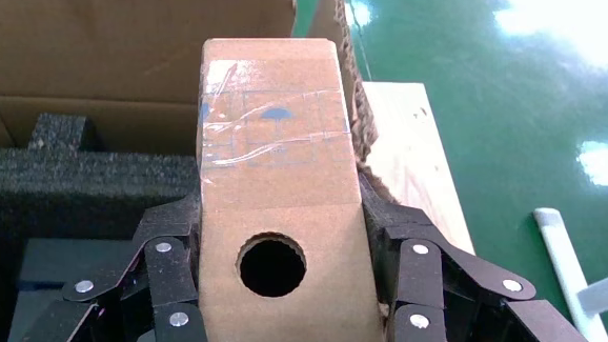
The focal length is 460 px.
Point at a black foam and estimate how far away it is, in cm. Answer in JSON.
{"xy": [46, 190], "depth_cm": 35.4}
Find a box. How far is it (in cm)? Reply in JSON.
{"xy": [61, 27], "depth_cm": 32.1}
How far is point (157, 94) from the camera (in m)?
0.40
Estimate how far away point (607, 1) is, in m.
1.91
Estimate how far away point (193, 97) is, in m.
0.40
